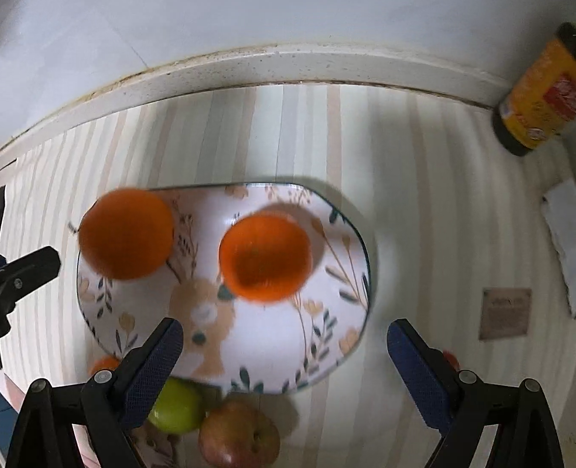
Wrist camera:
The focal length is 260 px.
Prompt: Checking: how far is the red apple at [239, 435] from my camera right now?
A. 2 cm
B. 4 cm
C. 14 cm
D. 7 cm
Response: C

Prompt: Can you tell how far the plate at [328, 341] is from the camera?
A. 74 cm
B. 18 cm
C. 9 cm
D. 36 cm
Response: B

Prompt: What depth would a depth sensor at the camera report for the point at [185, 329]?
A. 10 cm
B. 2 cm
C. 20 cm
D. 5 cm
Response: C

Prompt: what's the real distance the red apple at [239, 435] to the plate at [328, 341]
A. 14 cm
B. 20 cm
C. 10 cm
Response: C

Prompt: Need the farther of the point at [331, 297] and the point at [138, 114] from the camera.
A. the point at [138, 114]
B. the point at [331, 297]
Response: A

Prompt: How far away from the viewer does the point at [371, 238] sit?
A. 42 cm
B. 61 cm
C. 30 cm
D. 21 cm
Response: D

